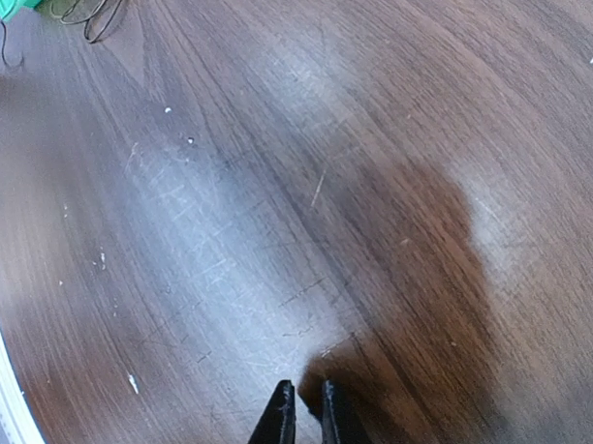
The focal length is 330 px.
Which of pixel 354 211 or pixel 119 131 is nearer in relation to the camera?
pixel 354 211

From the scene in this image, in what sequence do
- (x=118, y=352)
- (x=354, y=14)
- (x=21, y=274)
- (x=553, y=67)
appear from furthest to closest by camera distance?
(x=21, y=274) > (x=118, y=352) > (x=354, y=14) > (x=553, y=67)

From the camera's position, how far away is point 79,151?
15.3cm

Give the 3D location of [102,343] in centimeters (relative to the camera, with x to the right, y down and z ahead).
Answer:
(-9.7, 6.1, 13.7)

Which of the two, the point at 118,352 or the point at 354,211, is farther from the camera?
the point at 118,352

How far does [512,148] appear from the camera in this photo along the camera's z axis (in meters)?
0.079

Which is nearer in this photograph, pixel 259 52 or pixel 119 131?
pixel 259 52

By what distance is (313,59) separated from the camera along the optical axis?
10.4cm

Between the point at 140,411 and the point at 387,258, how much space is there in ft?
0.434

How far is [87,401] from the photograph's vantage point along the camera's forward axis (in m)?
0.144

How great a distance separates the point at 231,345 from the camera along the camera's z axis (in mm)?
109

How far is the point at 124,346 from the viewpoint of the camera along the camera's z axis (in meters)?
0.130

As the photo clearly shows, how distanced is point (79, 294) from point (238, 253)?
0.106 metres

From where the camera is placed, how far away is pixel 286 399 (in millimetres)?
79

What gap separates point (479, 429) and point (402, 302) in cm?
5.0

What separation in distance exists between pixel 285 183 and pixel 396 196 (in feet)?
0.116

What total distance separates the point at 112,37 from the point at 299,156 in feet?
0.495

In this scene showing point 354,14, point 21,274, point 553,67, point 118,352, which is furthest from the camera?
point 21,274

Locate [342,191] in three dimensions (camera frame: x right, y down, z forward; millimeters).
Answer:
(14, -9, 97)

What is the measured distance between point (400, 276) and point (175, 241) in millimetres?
82

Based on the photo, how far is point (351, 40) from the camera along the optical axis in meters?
0.099

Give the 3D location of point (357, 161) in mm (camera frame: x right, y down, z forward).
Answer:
(18, -18, 96)

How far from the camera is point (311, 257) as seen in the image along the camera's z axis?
0.100 m
